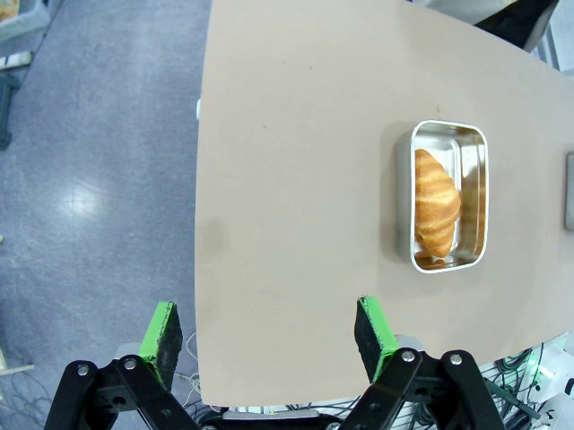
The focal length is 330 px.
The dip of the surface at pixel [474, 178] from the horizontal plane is 81°.
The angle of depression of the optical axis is 78°.
